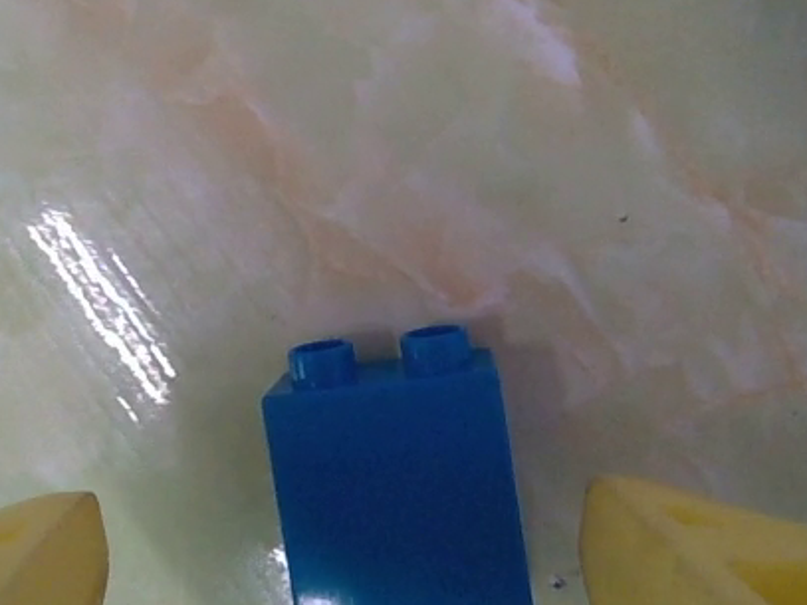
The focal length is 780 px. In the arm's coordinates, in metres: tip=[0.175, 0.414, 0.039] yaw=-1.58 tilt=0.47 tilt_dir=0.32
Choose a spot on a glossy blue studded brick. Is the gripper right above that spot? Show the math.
Glossy blue studded brick: pixel (393, 479)
Spot straight below the gripper: (351, 494)
Offset right in the image ≈ 0.006 m
Offset up in the image ≈ 0.002 m
Image right, in the arm's axes = (cos(yaw), sin(yaw)) = (cos(-1.58), sin(-1.58)) = (-0.009, -1.000)
Image up, in the arm's axes = (-sin(yaw), cos(yaw)) = (1.000, -0.009)
Move = offset right × image right + offset up × image up = 0.006 × (-0.009, -1.000) + 0.002 × (1.000, -0.009) = (0.002, -0.006) m
New position = tip + move = (0.175, 0.414) + (0.002, -0.006) = (0.177, 0.408) m
Length of the move = √(0.002² + (-0.006)²) = 0.006 m
Lined up (within 0.02 m)? 0.006 < 0.02, so yes
